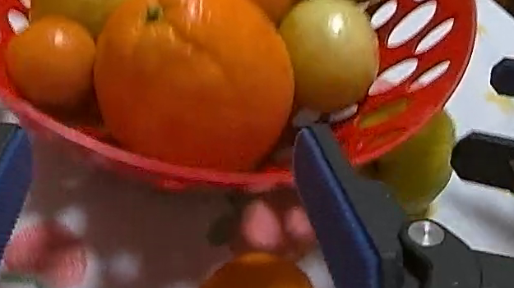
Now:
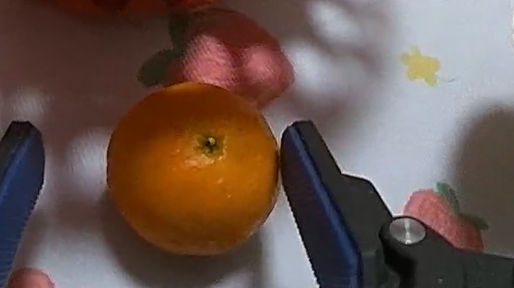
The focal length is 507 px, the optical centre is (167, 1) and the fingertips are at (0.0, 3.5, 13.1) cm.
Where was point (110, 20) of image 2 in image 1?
[182, 194]
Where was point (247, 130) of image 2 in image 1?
out of view
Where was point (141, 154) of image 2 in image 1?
out of view
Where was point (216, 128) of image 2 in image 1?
out of view
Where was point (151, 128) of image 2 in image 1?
out of view
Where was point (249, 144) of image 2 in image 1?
out of view
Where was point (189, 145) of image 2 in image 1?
out of view
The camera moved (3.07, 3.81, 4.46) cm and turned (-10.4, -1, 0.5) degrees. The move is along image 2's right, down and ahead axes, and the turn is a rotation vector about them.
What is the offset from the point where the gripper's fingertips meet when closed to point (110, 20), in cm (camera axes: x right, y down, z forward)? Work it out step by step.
Same point in image 1: (182, 194)
Lens distortion: small
Without the rotation = (182, 194) rotated by (10.4, 1, -0.5) degrees = (191, 94)
Disparity in x = 191 − 110 = 81 px
Pixels from centre = 191 − 167 = 24 px
Depth = (focal length × move right − pixels from centre × move ahead) / disparity = (507 × 3.07 − 24 × 4.46) / 81 = (1556.49 − 107.04) / 81 = 1449.45 / 81 = 17.9 cm
Right of the camera = (x − centre x) × depth / focal length = (110 − 167) × 17.9 / 507 = -2.0 cm
Down from the camera = (y − centre y) × depth / focal length = (20 − 1) × 17.9 / 507 = 0.7 cm
Offset = (right, down, depth) − fingertips = (-2.0, 0.7, 17.9) − (0.0, 3.5, 13.1) = (-2.0, -2.8, 4.8) cm
Between the fingers? no
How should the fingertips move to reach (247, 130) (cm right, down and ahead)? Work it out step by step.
Same point in image 1: out of view, so can't triangulate
Depth ≈ 11.7 cm
Right of the camera = (x − centre x) × depth / focal length = (247 − 167) × 11.7 / 507 = 1.8 cm
Down from the camera = (y − centre y) × depth / focal length = (130 − 1) × 11.7 / 507 = 3.0 cm
Offset = (right, down, depth) − fingertips = (1.8, 3.0, 11.7) − (0.0, 3.5, 13.1) = (1.8, -0.5, -1.4) cm
Between the fingers? yes
